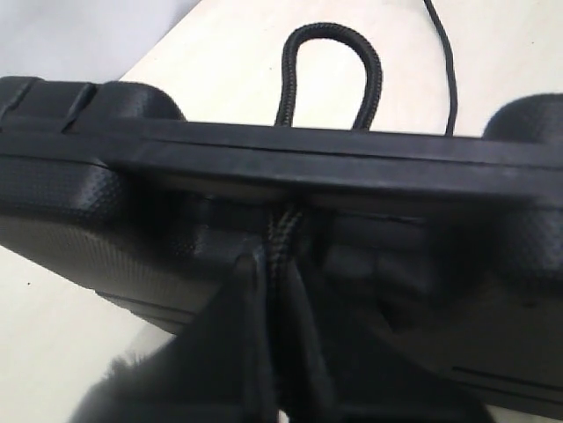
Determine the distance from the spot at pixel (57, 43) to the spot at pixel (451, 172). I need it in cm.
It comes to 43.7 centimetres.

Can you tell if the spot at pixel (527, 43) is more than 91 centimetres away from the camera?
nope

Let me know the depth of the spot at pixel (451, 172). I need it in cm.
9.1 centimetres, roughly.

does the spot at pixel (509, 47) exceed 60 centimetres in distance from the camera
nope

